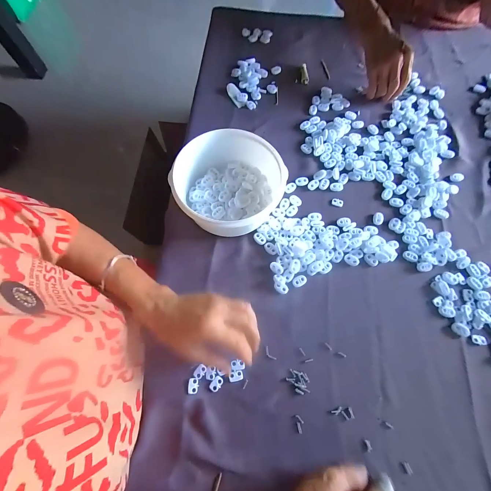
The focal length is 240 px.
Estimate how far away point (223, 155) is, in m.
0.34
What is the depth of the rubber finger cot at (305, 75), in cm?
51.7
